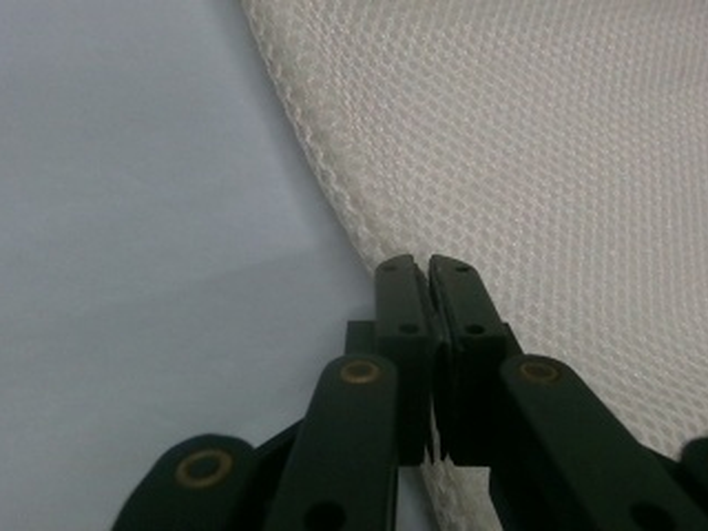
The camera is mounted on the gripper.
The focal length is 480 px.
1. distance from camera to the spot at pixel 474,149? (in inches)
5.6
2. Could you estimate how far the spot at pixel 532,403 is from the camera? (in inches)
2.4
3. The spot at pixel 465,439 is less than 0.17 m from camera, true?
yes
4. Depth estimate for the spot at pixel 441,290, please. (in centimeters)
9.1
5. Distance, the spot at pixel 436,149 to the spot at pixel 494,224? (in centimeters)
2.7
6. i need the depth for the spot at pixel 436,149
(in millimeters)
137
